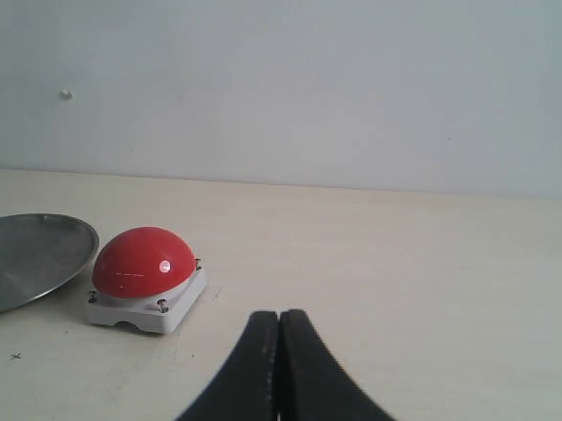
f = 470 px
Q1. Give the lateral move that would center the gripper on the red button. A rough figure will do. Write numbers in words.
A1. Left by eleven centimetres.

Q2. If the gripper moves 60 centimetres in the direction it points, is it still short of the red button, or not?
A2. Nope.

